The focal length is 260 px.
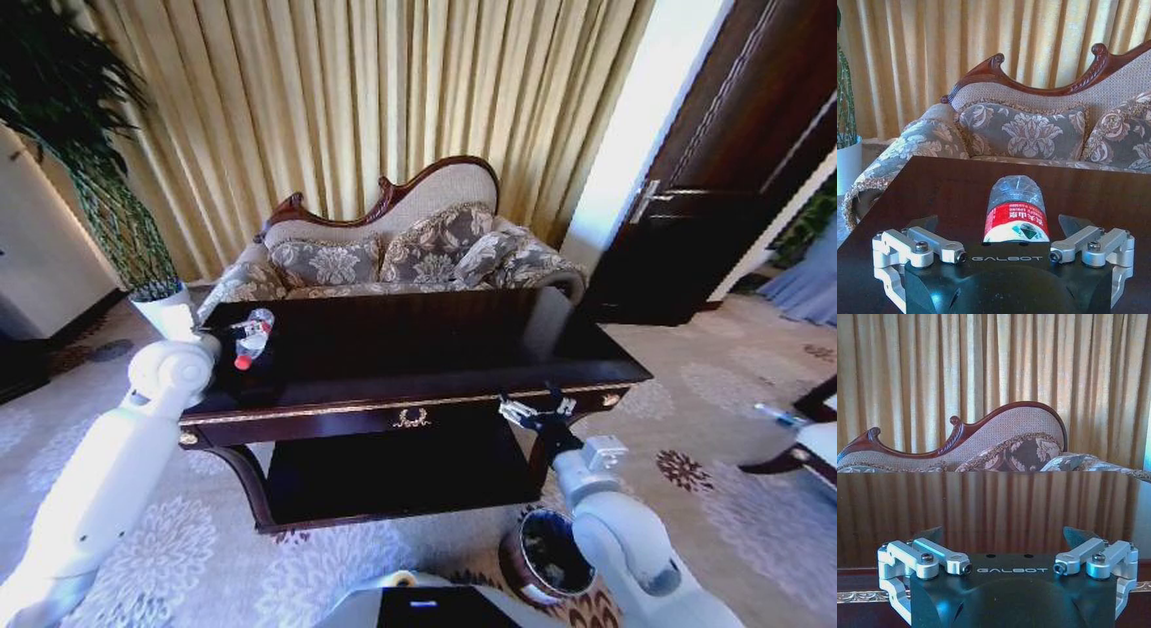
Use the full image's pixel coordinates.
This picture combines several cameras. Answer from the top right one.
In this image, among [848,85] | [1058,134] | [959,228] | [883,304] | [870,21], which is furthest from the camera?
[870,21]

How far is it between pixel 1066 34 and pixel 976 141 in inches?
45.03

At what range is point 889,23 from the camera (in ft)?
6.24

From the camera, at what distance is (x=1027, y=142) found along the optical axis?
1.37 metres

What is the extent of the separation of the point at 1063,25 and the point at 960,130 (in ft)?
3.83

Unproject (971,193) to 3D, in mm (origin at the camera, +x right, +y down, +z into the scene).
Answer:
(-34, 55, 387)

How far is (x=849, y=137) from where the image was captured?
1660mm

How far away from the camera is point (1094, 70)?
4.968 ft

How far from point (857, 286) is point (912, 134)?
3.103 feet

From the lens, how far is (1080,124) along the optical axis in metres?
1.40

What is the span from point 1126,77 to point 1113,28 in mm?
649

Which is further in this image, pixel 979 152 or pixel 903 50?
pixel 903 50

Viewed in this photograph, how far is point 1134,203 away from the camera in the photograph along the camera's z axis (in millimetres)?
380

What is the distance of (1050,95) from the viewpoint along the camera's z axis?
5.091 ft

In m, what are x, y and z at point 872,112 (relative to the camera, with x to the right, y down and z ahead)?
(-1.076, -0.390, 2.235)

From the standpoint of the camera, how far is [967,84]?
1555 mm

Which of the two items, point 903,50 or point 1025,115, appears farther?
point 903,50
